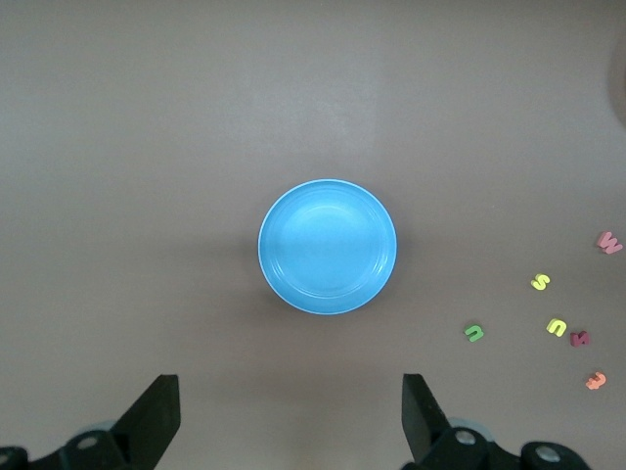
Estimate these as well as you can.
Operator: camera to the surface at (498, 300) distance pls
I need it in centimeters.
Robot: 58.3 centimeters
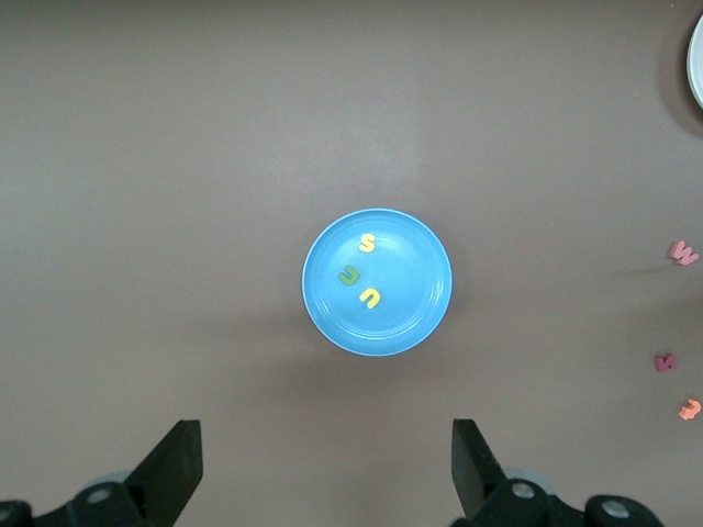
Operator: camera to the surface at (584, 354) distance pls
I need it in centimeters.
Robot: 59.9 centimeters
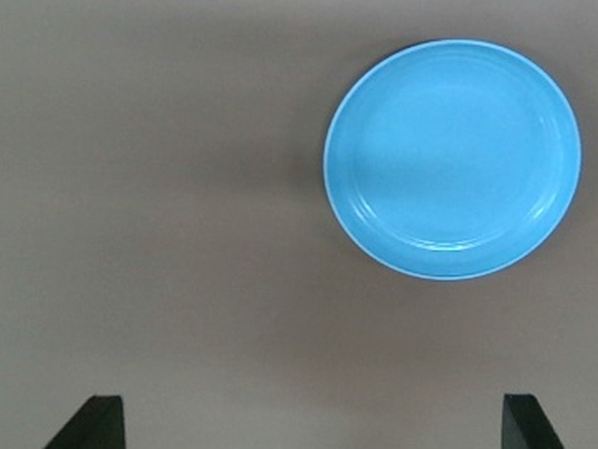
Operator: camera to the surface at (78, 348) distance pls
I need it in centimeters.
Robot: 61.6 centimeters
